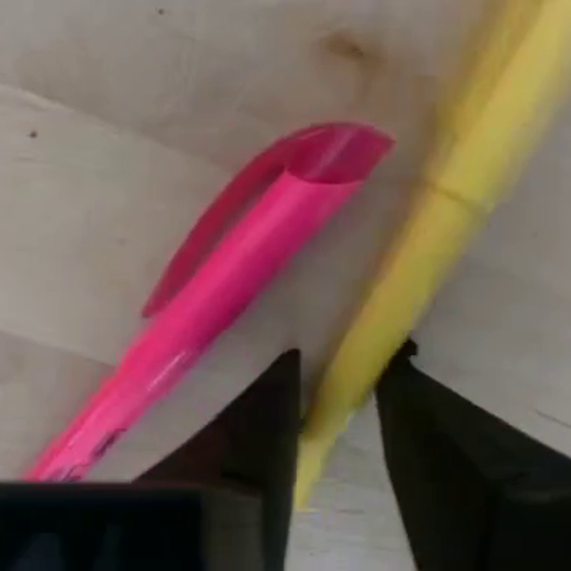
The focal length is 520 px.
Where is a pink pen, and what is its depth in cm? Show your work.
Location: (213, 294)
Edge pixels: (165, 268), (229, 327)
Apparent size = √((229 − 165)² + (327 − 268)²) = 87 px
Actual size ≈ 1.7 cm
Distance from the camera = focal length × actual size ÷ apparent size = 520 × 1.7 ÷ 87 = 10.2 cm
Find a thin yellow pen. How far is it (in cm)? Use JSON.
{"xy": [451, 214], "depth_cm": 8.9}
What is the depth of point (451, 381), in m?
0.099
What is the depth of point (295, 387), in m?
0.091
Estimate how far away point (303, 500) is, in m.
0.111
